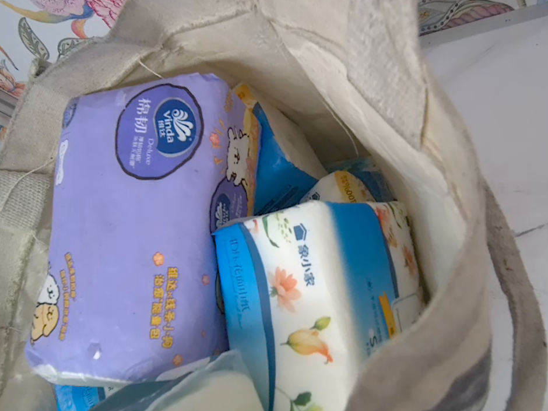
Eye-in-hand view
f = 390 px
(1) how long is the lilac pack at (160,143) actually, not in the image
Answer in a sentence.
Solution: I'd put the lilac pack at (160,143) at 13.1 centimetres.
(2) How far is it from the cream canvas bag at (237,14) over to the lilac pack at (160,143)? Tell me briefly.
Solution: Looks like 6.4 centimetres.
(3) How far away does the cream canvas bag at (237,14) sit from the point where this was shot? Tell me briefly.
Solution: 17.2 centimetres.
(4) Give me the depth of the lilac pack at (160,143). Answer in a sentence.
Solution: It's 18.1 centimetres away.
